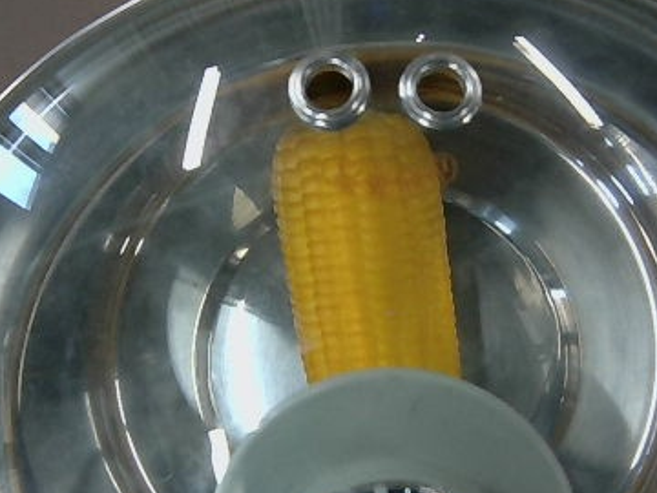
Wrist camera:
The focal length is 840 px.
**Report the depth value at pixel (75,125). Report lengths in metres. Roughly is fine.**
approx. 0.20 m

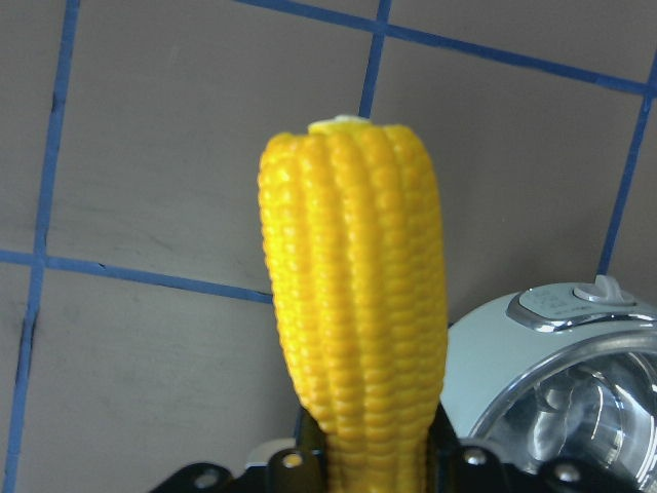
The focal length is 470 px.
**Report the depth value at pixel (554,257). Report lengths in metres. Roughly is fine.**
approx. 0.42 m

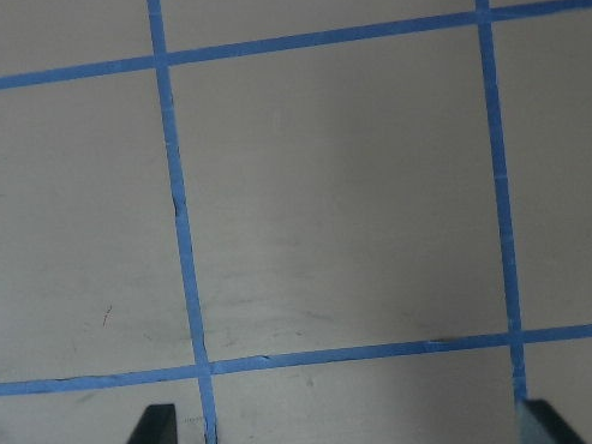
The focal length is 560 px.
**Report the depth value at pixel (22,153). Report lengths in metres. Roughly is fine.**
approx. 0.43 m

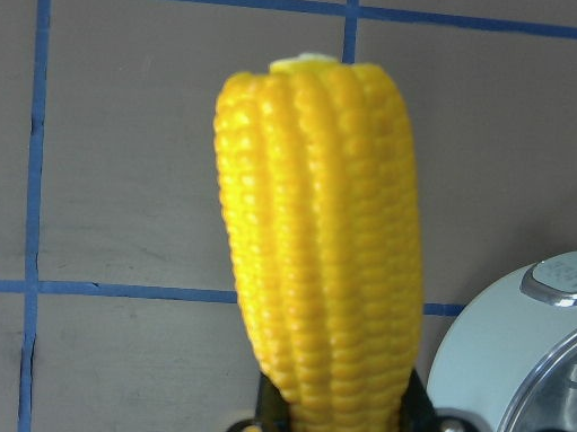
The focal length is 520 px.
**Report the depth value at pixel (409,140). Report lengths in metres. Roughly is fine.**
approx. 0.12 m

